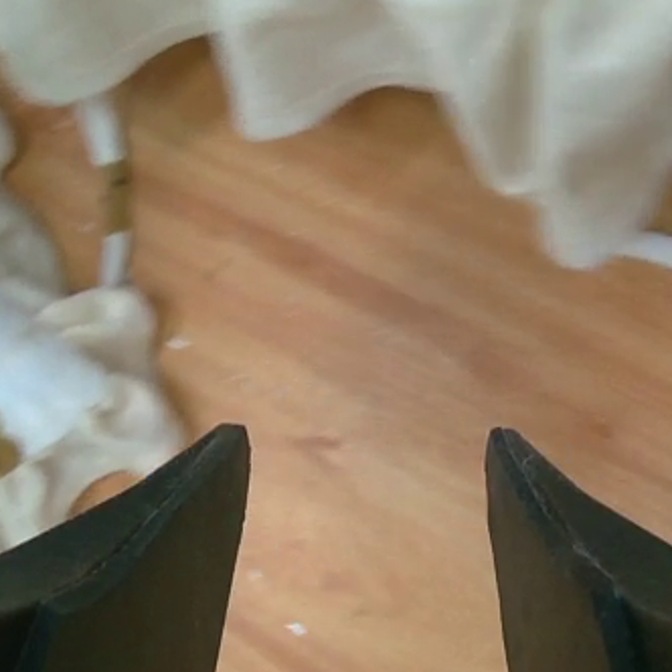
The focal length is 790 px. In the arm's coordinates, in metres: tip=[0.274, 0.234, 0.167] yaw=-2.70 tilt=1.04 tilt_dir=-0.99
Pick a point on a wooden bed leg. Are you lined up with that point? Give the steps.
Wooden bed leg: at (102, 126)
Where the gripper would land if it went straight down: (474, 458)
Offset right in the image: about -0.157 m
Offset up in the image: about 0.139 m
Image right, in the arm's axes = (cos(yaw), sin(yaw)) = (cos(-2.70), sin(-2.70)) = (-0.904, -0.427)
Image up, in the arm's axes = (-sin(yaw), cos(yaw)) = (0.427, -0.904)
Move = offset right * image right + offset up * image up = -0.157 * (-0.904, -0.427) + 0.139 * (0.427, -0.904) = (0.201, -0.059) m
New position = tip + move = (0.274, 0.234) + (0.201, -0.059) = (0.475, 0.175) m
Distance to move = sqrt(0.201^2 + (-0.059)^2) = 0.209 m
Lined up (within 0.02 m)? 0.209 >= 0.02, so no
